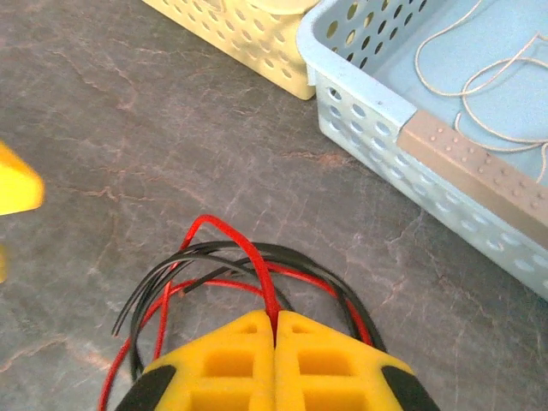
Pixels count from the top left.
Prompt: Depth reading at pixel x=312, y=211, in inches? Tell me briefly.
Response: About 8.0 inches.

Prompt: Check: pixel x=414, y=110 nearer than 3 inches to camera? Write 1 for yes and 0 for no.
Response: 0

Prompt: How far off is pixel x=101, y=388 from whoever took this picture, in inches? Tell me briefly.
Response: That's 7.2 inches.

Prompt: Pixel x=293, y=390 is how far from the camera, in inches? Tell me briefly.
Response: Depth: 2.2 inches.

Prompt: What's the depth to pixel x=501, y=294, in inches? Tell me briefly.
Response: 6.9 inches or so.

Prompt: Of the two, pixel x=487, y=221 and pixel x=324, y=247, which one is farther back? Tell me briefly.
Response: Pixel x=324, y=247 is the more distant one.

